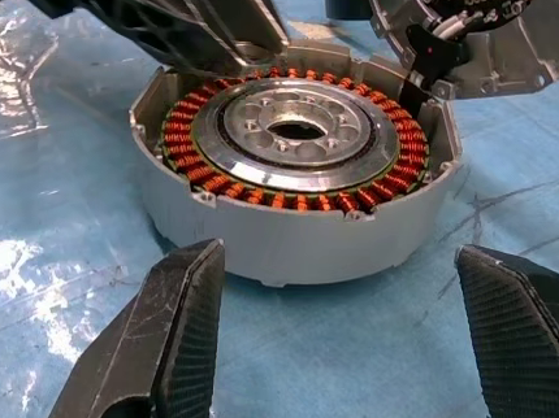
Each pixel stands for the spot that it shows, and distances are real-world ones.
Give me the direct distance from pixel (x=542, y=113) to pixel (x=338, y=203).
14.1 centimetres
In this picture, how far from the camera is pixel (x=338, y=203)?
13.2 centimetres
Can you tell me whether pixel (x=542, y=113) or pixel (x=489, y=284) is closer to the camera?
Pixel (x=489, y=284)
